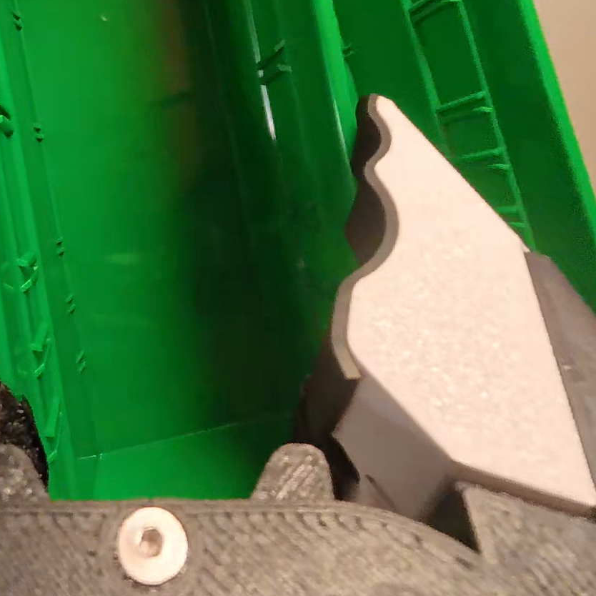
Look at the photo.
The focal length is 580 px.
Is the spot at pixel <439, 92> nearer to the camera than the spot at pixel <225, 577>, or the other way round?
spot at pixel <225, 577>

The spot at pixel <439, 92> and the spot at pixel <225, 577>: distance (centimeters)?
24

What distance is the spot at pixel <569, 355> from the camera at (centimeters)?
9

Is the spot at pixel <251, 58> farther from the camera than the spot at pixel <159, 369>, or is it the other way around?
spot at pixel <159, 369>

